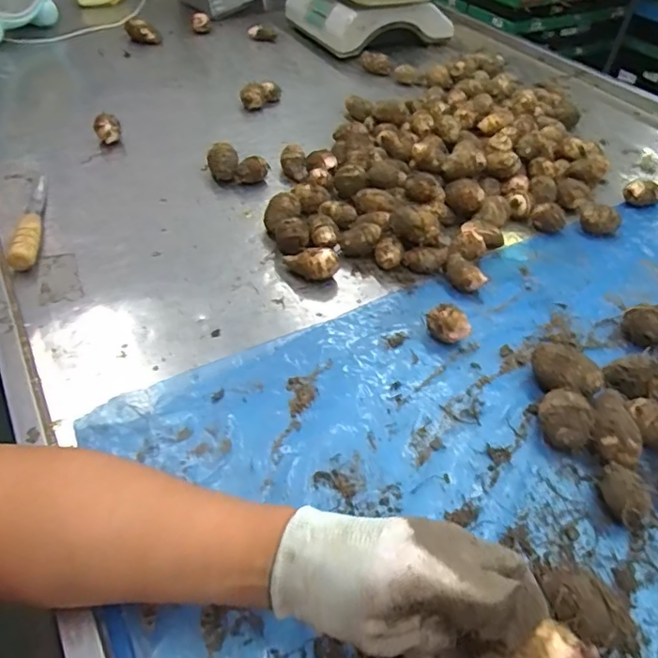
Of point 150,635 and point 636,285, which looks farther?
point 636,285

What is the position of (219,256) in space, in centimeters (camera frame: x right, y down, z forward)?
(-12.4, -8.4, 61.3)

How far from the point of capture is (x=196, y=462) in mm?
438

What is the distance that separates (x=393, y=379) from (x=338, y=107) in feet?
1.861

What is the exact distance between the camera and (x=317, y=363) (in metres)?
0.511

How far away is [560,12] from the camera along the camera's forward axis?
1.604 meters

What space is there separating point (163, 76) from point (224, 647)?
0.880m

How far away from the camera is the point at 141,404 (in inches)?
18.09

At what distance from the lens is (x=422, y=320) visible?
21.60 inches

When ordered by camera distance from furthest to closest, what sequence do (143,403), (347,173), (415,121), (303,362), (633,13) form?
(633,13)
(415,121)
(347,173)
(303,362)
(143,403)

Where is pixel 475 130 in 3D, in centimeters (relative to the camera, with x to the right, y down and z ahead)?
(21.8, -29.6, 77.3)

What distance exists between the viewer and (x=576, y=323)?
563 mm

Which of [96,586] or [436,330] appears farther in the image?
[436,330]

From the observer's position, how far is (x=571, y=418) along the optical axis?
44.4 cm

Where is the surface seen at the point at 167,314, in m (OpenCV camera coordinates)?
(-0.160, -0.016, 0.544)

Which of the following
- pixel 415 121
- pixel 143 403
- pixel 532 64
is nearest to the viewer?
pixel 143 403

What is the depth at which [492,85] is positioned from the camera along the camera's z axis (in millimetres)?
859

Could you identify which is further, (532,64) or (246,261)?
(532,64)

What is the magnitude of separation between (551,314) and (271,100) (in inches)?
22.31

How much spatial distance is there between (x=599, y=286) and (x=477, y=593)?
442mm

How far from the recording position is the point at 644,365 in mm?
482

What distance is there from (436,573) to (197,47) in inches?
41.69

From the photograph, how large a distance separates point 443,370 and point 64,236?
44.5cm
